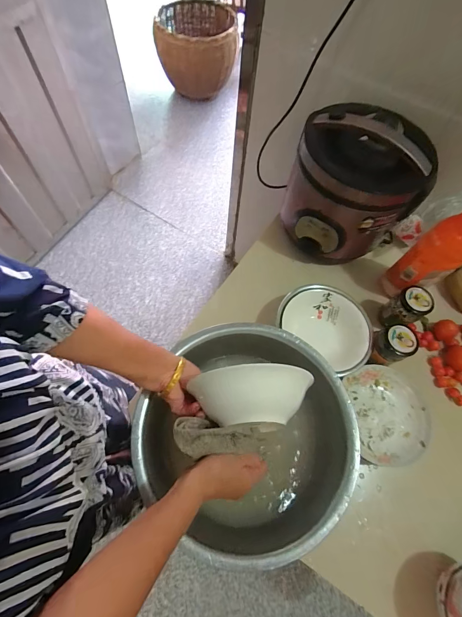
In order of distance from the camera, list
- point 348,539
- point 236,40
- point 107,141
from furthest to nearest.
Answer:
point 236,40 > point 107,141 > point 348,539

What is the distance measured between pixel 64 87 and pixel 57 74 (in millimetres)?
71

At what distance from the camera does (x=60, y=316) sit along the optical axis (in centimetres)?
32.1

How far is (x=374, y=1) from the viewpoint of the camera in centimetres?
51.4

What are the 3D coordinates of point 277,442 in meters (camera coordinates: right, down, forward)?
(0.082, 0.235, 0.518)

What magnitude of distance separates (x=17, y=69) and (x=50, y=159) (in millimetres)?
281

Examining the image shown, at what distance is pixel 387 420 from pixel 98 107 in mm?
1518

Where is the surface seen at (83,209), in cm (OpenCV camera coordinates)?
(-68.0, -45.7, 136.8)

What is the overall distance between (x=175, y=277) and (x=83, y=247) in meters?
0.43

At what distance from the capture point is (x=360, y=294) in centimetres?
68.2

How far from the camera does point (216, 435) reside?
38.2 centimetres

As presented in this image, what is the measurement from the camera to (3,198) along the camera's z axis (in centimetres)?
109.0

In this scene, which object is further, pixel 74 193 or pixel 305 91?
pixel 74 193

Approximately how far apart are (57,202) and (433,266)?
1.36 metres

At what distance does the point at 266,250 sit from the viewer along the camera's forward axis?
0.72 metres

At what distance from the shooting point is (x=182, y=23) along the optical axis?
169.8 centimetres

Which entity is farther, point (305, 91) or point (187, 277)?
point (187, 277)

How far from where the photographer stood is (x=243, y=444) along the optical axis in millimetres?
385

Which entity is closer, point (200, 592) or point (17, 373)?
point (17, 373)

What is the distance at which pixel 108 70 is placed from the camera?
3.875ft

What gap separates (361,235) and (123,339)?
0.50 metres

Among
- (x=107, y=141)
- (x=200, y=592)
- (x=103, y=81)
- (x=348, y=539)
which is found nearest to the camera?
(x=348, y=539)

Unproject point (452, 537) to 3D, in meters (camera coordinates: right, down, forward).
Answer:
(0.381, 0.394, 0.510)
